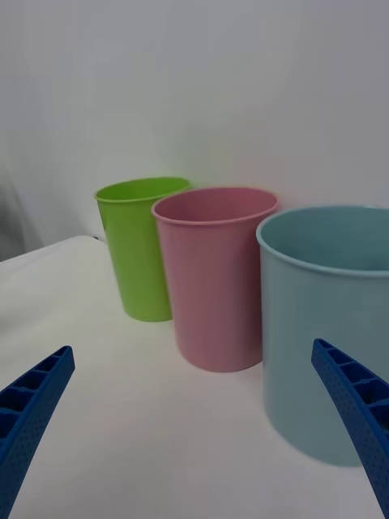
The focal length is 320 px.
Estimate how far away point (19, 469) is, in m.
0.091
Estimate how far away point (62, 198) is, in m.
1.077
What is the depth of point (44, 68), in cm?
83.7
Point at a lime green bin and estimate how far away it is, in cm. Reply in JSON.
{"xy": [139, 243], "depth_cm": 49.6}
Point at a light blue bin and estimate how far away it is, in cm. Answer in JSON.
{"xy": [328, 324], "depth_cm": 24.9}
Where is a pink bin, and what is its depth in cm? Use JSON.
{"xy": [215, 276], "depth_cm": 37.1}
